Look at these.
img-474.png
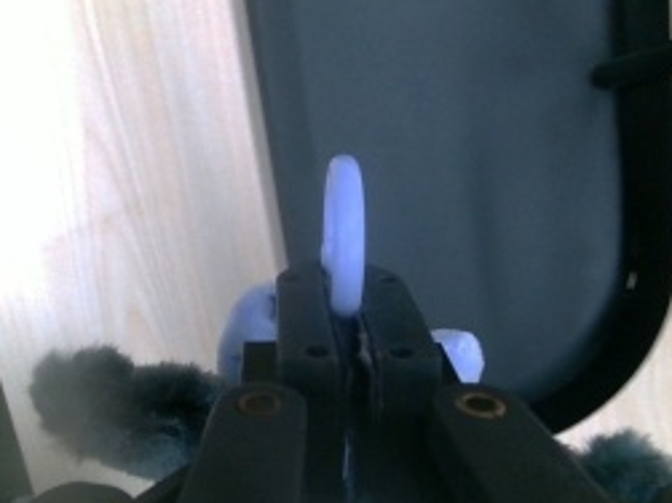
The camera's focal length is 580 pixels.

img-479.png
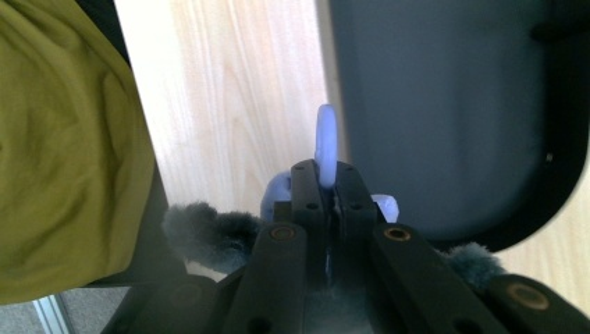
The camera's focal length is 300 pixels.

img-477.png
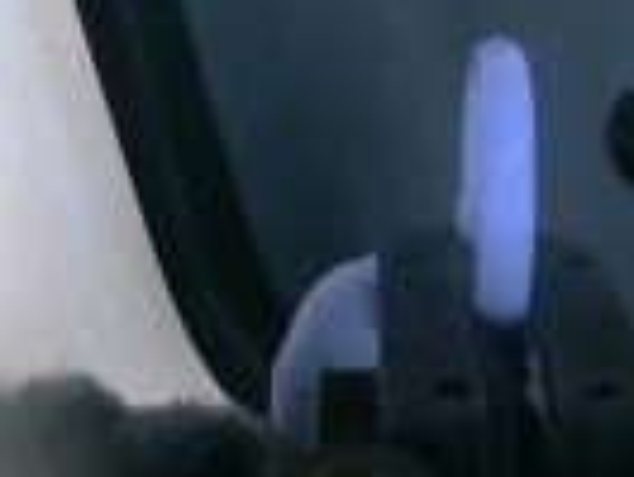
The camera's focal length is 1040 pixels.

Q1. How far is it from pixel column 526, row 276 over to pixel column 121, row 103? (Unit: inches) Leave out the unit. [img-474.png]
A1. 7.6

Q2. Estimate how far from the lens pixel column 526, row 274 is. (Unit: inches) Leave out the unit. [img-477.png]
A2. 3.9

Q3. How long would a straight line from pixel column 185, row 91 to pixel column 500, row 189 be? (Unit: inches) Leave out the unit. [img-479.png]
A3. 9.9

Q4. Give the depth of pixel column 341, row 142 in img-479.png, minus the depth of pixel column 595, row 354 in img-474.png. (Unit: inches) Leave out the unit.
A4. -1.8

